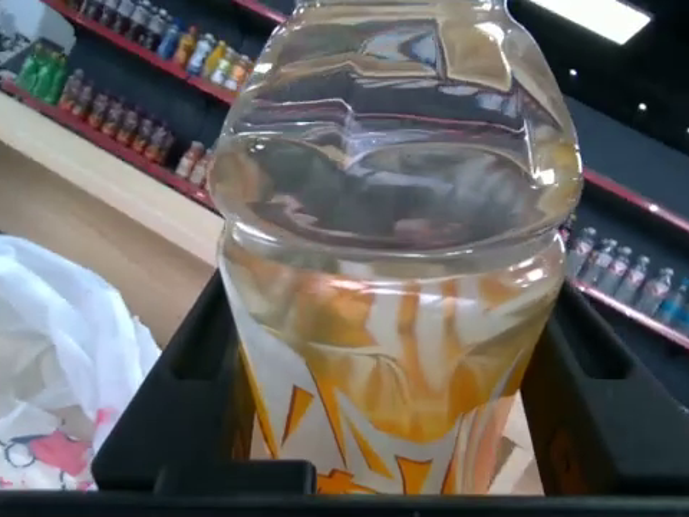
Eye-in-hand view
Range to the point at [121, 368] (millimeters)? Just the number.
394

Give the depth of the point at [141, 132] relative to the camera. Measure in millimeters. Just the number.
2123

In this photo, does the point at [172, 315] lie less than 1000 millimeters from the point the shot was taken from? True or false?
True

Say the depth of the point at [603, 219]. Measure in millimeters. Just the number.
2246

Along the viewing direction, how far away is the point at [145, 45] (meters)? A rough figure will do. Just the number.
2.10

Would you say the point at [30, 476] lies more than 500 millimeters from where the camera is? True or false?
False

